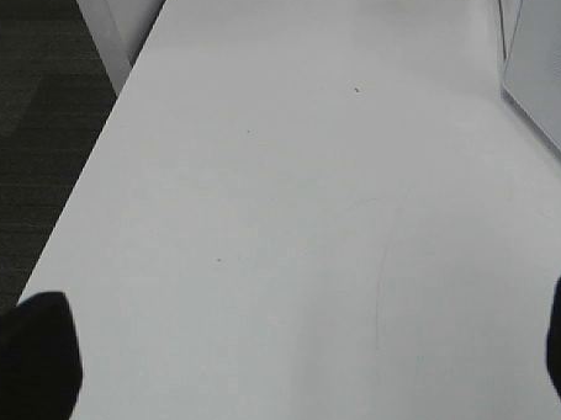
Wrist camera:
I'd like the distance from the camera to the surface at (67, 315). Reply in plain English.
Somewhere near 12.1 centimetres.

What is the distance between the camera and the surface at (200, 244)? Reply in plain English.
That's 44.7 centimetres.

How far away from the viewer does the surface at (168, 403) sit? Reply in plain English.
Its depth is about 37.6 centimetres.

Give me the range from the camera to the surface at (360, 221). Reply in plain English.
The depth is 44.6 centimetres.

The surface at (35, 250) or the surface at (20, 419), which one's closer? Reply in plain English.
Going with the surface at (20, 419).

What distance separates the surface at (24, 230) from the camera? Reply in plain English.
136.4 centimetres, roughly.

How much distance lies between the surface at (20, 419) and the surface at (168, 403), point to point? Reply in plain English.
My estimate is 28.7 centimetres.

